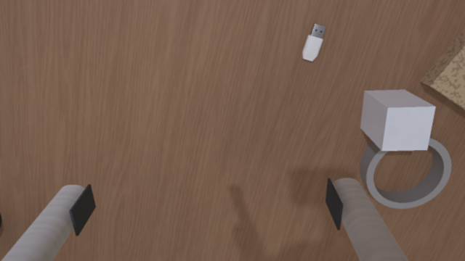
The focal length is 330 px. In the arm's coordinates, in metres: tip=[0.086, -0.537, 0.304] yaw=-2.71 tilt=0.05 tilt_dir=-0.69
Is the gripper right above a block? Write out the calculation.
Block: pixel (397, 119)
Where the gripper would land: (230, 63)
Gap right in the image ≈ 0.154 m
Gap up in the image ≈ -0.044 m
Image right, in the arm's axes = (cos(yaw), sin(yaw)) = (cos(-2.71), sin(-2.71)) = (-0.908, -0.418)
Image up, in the arm's axes = (-sin(yaw), cos(yaw)) = (0.418, -0.908)
Move = gap right × image right + gap up × image up = 0.154 × (-0.908, -0.418) + (-0.044) × (0.418, -0.908) = (-0.158, -0.024) m
New position = tip + move = (0.086, -0.537) + (-0.158, -0.024) = (-0.072, -0.561) m
Distance to move = √((-0.158)² + (-0.024)²) = 0.160 m
Lined up (within 0.02 m)? 0.160 ≥ 0.02, so no
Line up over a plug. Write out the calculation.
Plug: pixel (314, 42)
Where the gripper would land: (230, 63)
Gap right in the image ≈ 0.085 m
Gap up in the image ≈ 0.022 m
Image right, in the arm's axes = (cos(yaw), sin(yaw)) = (cos(-2.71), sin(-2.71)) = (-0.908, -0.418)
Image up, in the arm's axes = (-sin(yaw), cos(yaw)) = (0.418, -0.908)
Move = gap right × image right + gap up × image up = 0.085 × (-0.908, -0.418) + 0.022 × (0.418, -0.908) = (-0.068, -0.056) m
New position = tip + move = (0.086, -0.537) + (-0.068, -0.056) = (0.018, -0.593) m
Distance to move = √((-0.068)² + (-0.056)²) = 0.088 m
Lined up before moving (within 0.02 m)? 0.088 ≥ 0.02, so no
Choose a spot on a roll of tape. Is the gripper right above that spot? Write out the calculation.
Roll of tape: pixel (415, 192)
Where the gripper would land: (230, 63)
Gap right in the image ≈ 0.214 m
Gap up in the image ≈ -0.155 m
Image right, in the arm's axes = (cos(yaw), sin(yaw)) = (cos(-2.71), sin(-2.71)) = (-0.908, -0.418)
Image up, in the arm's axes = (-sin(yaw), cos(yaw)) = (0.418, -0.908)
Move = gap right × image right + gap up × image up = 0.214 × (-0.908, -0.418) + (-0.155) × (0.418, -0.908) = (-0.259, 0.051) m
New position = tip + move = (0.086, -0.537) + (-0.259, 0.051) = (-0.173, -0.486) m
Distance to move = √((-0.259)² + 0.051²) = 0.264 m
Lined up (within 0.02 m)? 0.264 ≥ 0.02, so no
